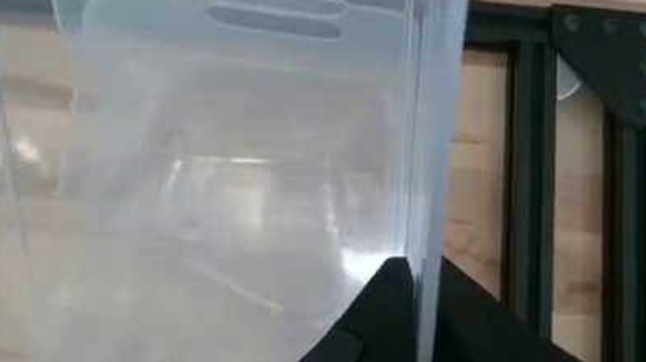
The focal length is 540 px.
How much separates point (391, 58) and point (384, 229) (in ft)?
0.30

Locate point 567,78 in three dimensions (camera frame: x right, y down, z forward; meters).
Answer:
(0.126, -0.053, 0.271)

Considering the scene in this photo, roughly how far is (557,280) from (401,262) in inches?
8.10

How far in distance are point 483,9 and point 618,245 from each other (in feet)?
0.46

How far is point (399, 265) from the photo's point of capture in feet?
0.33

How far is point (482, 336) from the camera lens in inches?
2.77

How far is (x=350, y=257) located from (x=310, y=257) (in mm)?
20

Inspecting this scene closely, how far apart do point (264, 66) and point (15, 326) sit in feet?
0.59

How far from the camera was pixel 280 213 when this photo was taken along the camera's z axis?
0.28 meters

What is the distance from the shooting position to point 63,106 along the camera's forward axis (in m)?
0.29

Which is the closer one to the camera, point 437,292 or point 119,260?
point 437,292

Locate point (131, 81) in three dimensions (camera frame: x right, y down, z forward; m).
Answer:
(-0.100, -0.052, 0.289)

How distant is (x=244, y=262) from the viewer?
27.6 cm

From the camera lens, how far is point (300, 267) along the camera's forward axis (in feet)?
0.91

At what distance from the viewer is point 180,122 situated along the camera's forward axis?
11.25 inches

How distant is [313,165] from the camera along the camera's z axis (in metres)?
0.28

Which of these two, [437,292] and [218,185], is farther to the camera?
[218,185]

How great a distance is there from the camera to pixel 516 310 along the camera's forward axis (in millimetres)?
264

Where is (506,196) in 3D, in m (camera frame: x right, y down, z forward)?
(0.097, 0.008, 0.279)

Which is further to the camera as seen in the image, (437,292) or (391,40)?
(391,40)

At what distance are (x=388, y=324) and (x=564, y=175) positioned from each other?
240 millimetres
